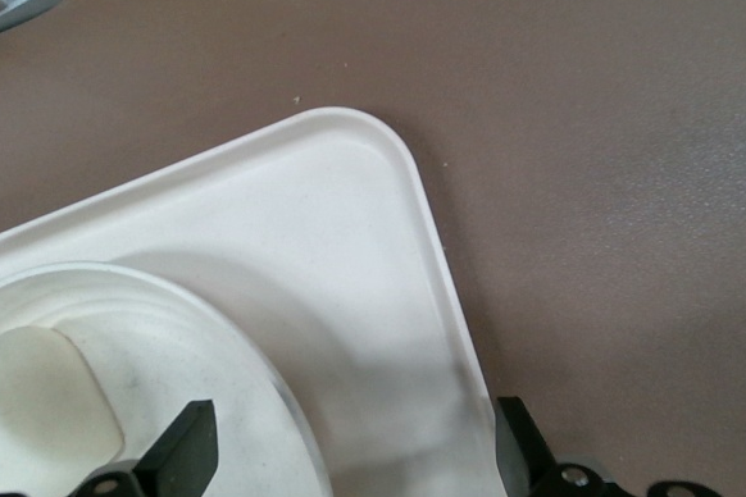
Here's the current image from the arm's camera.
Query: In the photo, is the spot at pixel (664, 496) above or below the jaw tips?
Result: The spot at pixel (664, 496) appears below the jaw tips in the photo.
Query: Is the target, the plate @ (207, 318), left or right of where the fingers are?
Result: Hmm, left.
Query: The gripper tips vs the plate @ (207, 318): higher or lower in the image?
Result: The gripper tips are lower in the image.
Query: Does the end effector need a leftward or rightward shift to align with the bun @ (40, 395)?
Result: Looks like left.
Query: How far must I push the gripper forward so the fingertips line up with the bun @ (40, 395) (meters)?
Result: About 0.007 m along the axis.
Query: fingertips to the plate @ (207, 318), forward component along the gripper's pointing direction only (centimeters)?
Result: 1.0 cm from the fingertips.
